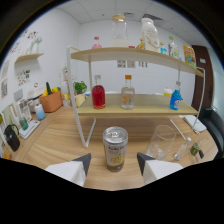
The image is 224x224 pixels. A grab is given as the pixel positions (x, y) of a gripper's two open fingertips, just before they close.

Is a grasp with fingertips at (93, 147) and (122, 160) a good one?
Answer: No

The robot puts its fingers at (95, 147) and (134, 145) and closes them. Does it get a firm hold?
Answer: Yes

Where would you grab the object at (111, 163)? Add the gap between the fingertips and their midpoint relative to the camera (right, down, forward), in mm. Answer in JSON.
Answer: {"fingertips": [[99, 142], [131, 143]], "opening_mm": 74, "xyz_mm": [8, 71, 194]}

